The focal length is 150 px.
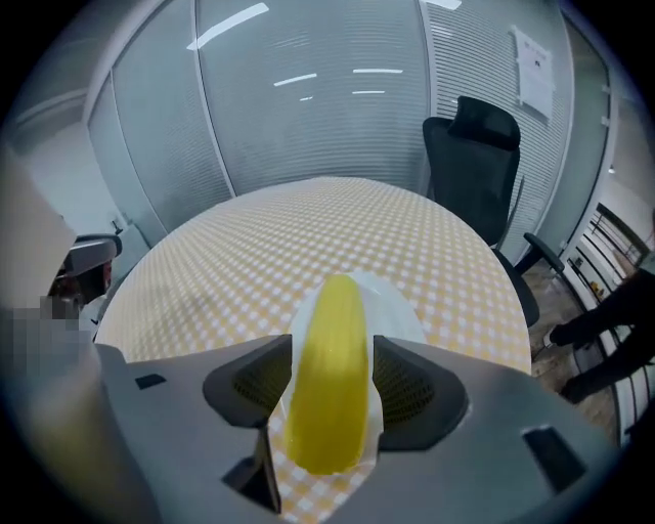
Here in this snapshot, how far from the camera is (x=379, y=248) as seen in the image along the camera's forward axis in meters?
0.244

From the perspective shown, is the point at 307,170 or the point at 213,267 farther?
the point at 307,170

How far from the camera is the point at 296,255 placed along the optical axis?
256 mm

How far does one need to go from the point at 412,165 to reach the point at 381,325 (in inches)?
31.86

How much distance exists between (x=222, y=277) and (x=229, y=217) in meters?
0.304

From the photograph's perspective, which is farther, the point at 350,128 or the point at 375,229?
the point at 350,128

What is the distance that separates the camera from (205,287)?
0.224 meters

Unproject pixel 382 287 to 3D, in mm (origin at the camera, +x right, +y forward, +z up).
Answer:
(63, 174, -31)

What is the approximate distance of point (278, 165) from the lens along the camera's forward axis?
2.342 ft

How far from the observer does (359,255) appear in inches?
9.35

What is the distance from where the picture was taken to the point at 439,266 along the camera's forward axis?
0.199 m

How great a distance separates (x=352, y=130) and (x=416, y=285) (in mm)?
733

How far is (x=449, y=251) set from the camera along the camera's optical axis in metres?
0.219

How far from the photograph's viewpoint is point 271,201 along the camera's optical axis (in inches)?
19.59

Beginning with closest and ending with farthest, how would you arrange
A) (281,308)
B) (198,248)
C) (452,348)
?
(452,348) → (281,308) → (198,248)

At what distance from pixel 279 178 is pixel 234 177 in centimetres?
28.6

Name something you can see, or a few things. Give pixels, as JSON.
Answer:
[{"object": "cob", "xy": [330, 369]}]

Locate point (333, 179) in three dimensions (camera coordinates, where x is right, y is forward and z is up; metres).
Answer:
(0.021, 0.608, 0.340)
